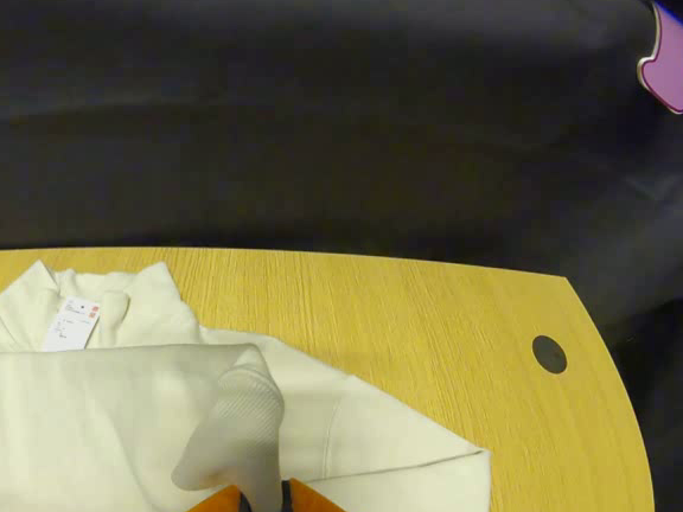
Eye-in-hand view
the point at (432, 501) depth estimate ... 21 cm.
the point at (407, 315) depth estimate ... 37 cm.
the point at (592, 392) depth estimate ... 35 cm.
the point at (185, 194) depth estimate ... 32 cm.
